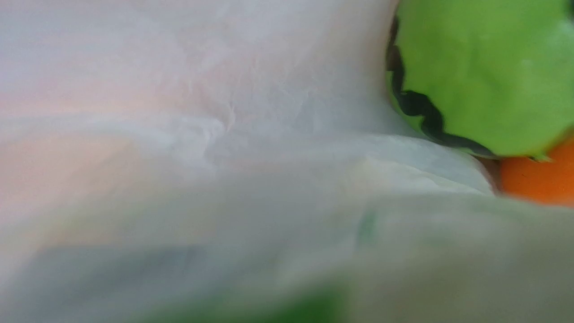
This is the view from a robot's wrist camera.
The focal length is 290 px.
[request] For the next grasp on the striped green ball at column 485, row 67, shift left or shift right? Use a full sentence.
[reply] The side of the gripper that the striped green ball at column 485, row 67 is on is the right.
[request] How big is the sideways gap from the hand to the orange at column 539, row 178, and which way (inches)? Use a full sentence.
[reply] The left/right displacement of the orange at column 539, row 178 relative to the tool tip is 4.9 inches to the right.
